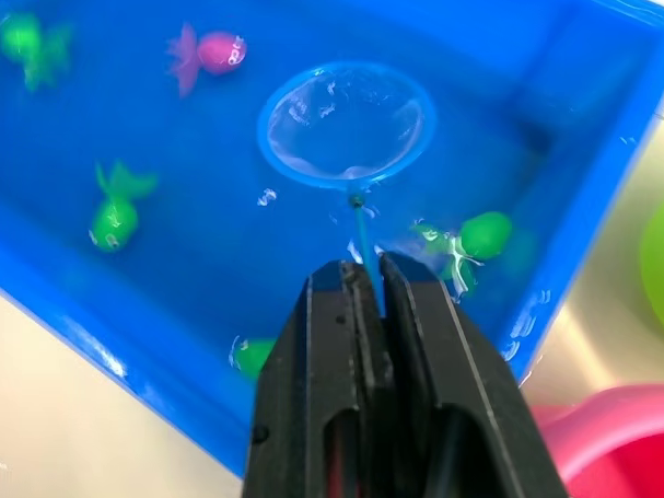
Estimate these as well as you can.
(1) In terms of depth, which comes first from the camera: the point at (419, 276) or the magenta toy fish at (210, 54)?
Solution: point at (419, 276)
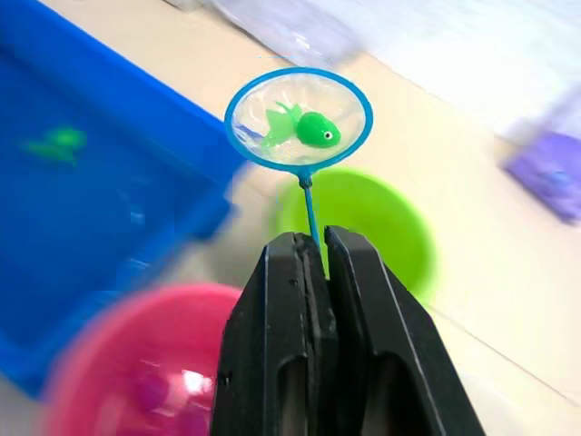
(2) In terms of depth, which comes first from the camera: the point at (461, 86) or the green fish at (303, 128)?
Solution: green fish at (303, 128)
